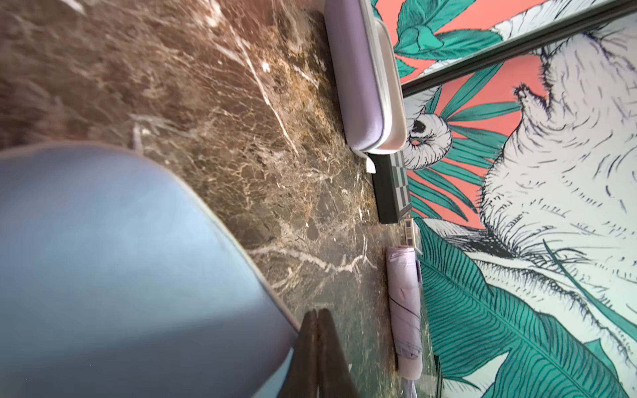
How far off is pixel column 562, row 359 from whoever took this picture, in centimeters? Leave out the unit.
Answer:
50
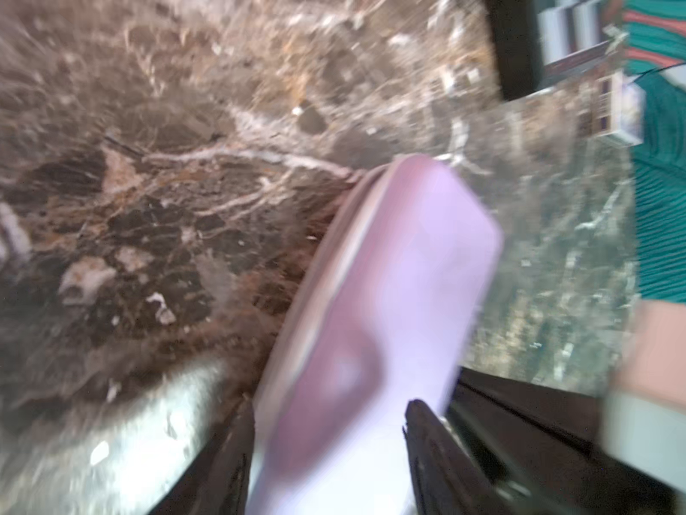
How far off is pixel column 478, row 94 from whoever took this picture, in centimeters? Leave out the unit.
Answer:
22
